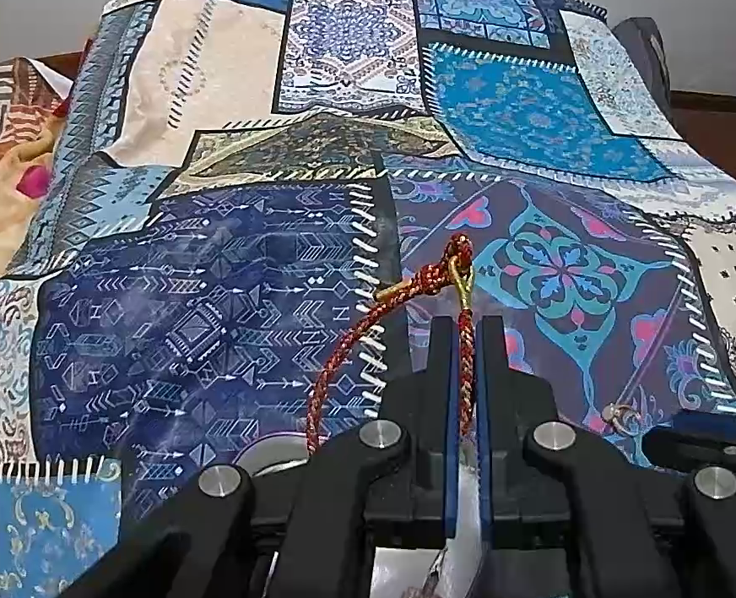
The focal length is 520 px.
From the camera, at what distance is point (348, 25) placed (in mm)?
598

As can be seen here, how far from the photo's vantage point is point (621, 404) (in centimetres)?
25.3

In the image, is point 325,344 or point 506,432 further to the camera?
point 325,344

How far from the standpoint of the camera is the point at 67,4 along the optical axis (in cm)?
115.0

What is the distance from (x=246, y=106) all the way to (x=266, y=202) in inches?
9.84

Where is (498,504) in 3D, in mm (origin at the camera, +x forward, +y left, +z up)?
(73, -18, -32)

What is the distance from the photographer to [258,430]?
228mm

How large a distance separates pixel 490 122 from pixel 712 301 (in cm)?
32.8

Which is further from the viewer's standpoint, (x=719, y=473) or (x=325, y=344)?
(x=325, y=344)

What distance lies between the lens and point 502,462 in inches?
3.17

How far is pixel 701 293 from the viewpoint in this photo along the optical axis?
0.287 m

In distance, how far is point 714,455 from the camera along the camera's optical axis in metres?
0.160

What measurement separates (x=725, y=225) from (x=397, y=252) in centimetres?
29.0

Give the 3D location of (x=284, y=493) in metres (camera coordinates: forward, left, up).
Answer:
(0.081, 0.015, -0.032)

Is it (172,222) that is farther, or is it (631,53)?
(631,53)

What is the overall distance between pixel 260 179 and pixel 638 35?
1470 millimetres

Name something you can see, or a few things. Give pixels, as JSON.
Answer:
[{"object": "braided red-and-gold cord bracelet", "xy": [354, 333]}]

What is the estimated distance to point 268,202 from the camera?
30.1cm
